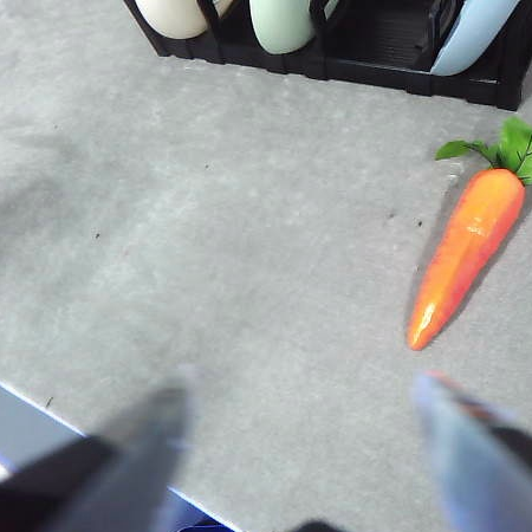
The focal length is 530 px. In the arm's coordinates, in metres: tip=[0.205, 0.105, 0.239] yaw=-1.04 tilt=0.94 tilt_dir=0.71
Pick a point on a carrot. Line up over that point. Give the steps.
Carrot: at (464, 254)
Where the gripper would land: (395, 515)
Gap right in the image ≈ 0.063 m
Gap up in the image ≈ 0.157 m
Image right, in the arm's axes = (cos(yaw), sin(yaw)) = (cos(-1.04), sin(-1.04)) = (0.506, -0.862)
Image up, in the arm's axes = (-sin(yaw), cos(yaw)) = (0.862, 0.506)
Move = gap right · image right + gap up · image up = 0.063 · (0.506, -0.862) + 0.157 · (0.862, 0.506) = (0.167, 0.025) m
New position = tip + move = (0.205, 0.105) + (0.167, 0.025) = (0.372, 0.130) m
Length of the move = √(0.167² + 0.025²) = 0.169 m
Already lined up (within 0.02 m)? 0.169 ≥ 0.02, so no
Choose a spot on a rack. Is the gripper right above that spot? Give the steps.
Rack: at (395, 52)
Where the gripper would land: (395, 515)
Gap right in the image ≈ 0.034 m
Gap up in the image ≈ 0.387 m
Image right, in the arm's axes = (cos(yaw), sin(yaw)) = (cos(-1.04), sin(-1.04)) = (0.506, -0.862)
Image up, in the arm's axes = (-sin(yaw), cos(yaw)) = (0.862, 0.506)
Move = gap right · image right + gap up · image up = 0.034 · (0.506, -0.862) + 0.387 · (0.862, 0.506) = (0.351, 0.167) m
New position = tip + move = (0.205, 0.105) + (0.351, 0.167) = (0.556, 0.272) m
Length of the move = √(0.351² + 0.167²) = 0.389 m
Lined up (within 0.02 m)? 0.389 ≥ 0.02, so no
